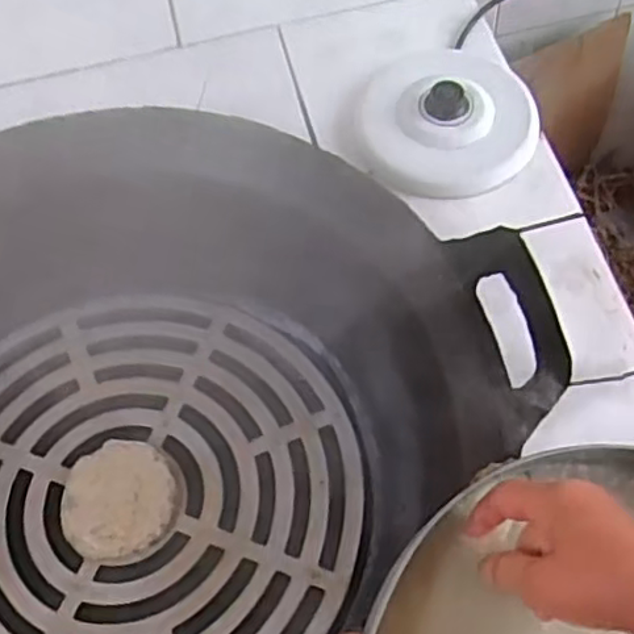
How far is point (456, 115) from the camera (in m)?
0.690
